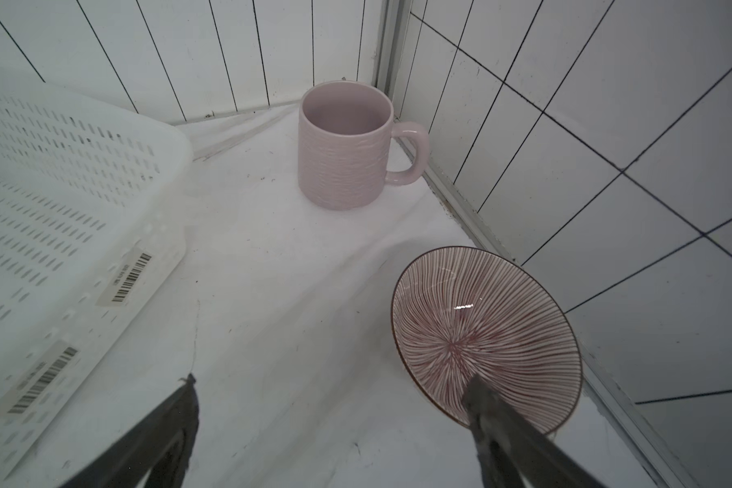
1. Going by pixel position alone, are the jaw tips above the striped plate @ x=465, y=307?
No.
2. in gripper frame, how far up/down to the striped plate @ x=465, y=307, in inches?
Move the gripper 2.0 inches down.
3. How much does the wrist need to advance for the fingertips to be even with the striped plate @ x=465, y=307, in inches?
Roughly 4.4 inches ahead of the tips.
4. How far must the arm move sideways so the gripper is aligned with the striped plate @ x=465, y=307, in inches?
It comes to 4.1 inches right.
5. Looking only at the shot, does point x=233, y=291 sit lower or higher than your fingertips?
Point x=233, y=291 is higher in the shot.
